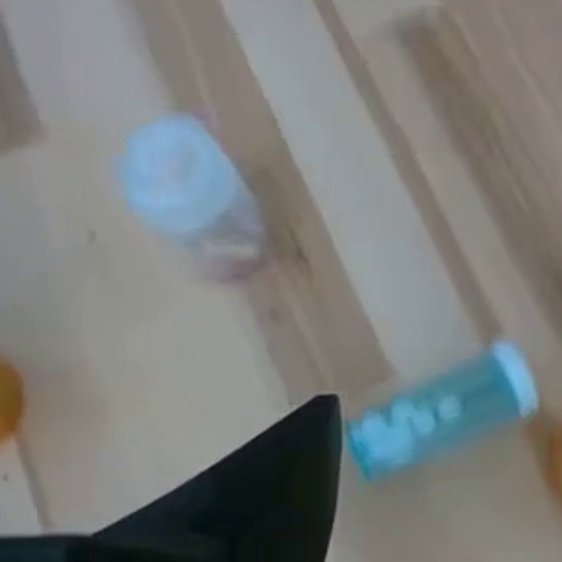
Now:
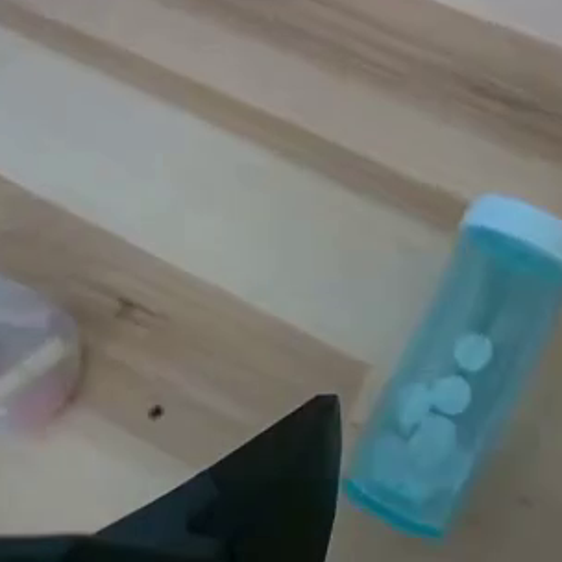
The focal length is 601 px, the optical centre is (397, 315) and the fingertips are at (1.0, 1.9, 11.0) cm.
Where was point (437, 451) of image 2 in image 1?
[397, 439]
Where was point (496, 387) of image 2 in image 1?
[448, 434]
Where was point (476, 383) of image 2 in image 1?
[439, 425]
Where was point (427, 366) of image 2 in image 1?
[422, 395]
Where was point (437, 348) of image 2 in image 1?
[433, 395]
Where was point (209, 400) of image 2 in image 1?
[305, 331]
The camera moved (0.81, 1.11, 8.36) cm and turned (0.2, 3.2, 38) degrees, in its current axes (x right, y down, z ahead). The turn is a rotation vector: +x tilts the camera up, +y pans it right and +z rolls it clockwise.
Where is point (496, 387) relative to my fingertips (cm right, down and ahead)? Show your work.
Match in image 1: (448, 434)
Lens distortion: small
Without the rotation = (448, 434) rotated by (-0.2, -3.2, -38) degrees = (479, 390)
Parallax in x = 479 - 496 = -17 px
Pixels from centre = 479 - 397 = 82 px
Depth = (focal length * move right - pixels from centre * move ahead) / parallax = (601 * 0.81 - 82 * 8.36) / (-17) = (486.81 - 685.52) / (-17) = -198.71 / (-17) = 11.7 cm
Right of the camera = (x - centre x) * depth / focal length = (496 - 397) * 11.7 / 601 = 1.9 cm
Down from the camera = (y - centre y) * depth / focal length = (387 - 315) * 11.7 / 601 = 1.4 cm
Offset = (right, down, depth) - fingertips = (1.9, 1.4, 11.7) - (1.0, 1.9, 11.0) = (0.9, -0.5, 0.7) cm
If I closed now, would that point be between the fingertips? maybe
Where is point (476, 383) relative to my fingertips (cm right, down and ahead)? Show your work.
Match in image 1: (439, 425)
Lens distortion: small
Without the rotation = (439, 425) rotated by (-0.2, -3.2, -38) degrees = (467, 388)
Parallax in x = 467 - 476 = -9 px, too small to triangulate
Depth by eye ~ 11.5 cm
Right of the camera = (x - centre x) * depth / focal length = (476 - 397) * 11.5 / 601 = 1.5 cm
Down from the camera = (y - centre y) * depth / focal length = (383 - 315) * 11.5 / 601 = 1.3 cm
Offset = (right, down, depth) - fingertips = (1.5, 1.3, 11.5) - (1.0, 1.9, 11.0) = (0.5, -0.6, 0.5) cm
If I closed now, would that point be between the fingertips? maybe
